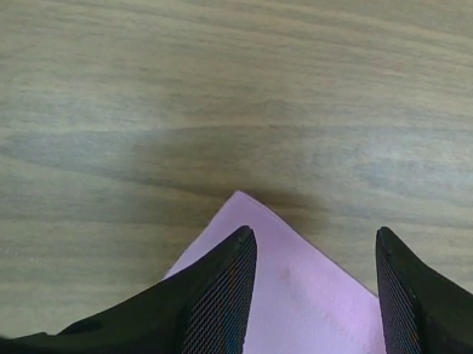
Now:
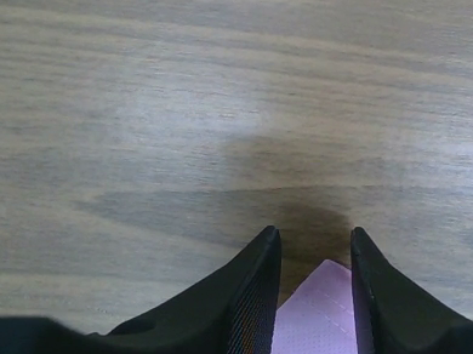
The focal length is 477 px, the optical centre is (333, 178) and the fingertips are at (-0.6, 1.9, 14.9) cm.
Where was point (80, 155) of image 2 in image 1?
out of view
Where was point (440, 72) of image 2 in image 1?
[333, 24]
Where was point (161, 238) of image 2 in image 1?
[76, 178]
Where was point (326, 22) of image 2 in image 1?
out of view
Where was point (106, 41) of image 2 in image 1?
out of view
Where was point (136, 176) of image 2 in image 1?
[49, 116]
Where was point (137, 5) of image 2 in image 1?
out of view
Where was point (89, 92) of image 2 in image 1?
out of view
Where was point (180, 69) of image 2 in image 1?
[91, 14]
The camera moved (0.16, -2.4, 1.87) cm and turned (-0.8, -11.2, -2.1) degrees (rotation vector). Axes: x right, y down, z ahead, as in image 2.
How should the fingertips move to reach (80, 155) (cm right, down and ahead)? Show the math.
In image 1: out of view, so can't triangulate
Estimated depth ~ 14.5 cm
Right of the camera = (x - centre x) * depth / focal length = (80 - 333) * 14.5 / 477 = -7.7 cm
Down from the camera = (y - centre y) * depth / focal length = (155 - 178) * 14.5 / 477 = -0.7 cm
Offset = (right, down, depth) - fingertips = (-7.7, -0.7, 14.5) - (-0.6, 1.9, 14.9) = (-7.1, -2.6, -0.4) cm
Would the fingertips close on that exact spot? no
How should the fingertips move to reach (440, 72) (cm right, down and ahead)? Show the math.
In image 1: (333, 24)
Lens distortion: small
Corrected for the turn = (333, 24) rotated by (0.8, 11.2, 2.1) degrees = (434, 15)
Parallax in y = 15 - 72 = -57 px
Pixels from centre = 15 - 178 = -163 px
Depth = (focal length * move down - pixels from centre * move ahead) / parallax = (477 * (-2.4) - (-163) * 1.87) / (-57) = (-1144.8 - (-304.81)) / (-57) = -839.99 / (-57) = 14.7 cm
Right of the camera = (x - centre x) * depth / focal length = (440 - 333) * 14.7 / 477 = 3.3 cm
Down from the camera = (y - centre y) * depth / focal length = (72 - 178) * 14.7 / 477 = -3.3 cm
Offset = (right, down, depth) - fingertips = (3.3, -3.3, 14.7) - (-0.6, 1.9, 14.9) = (3.9, -5.2, -0.2) cm
Would the fingertips close on that exact spot? no
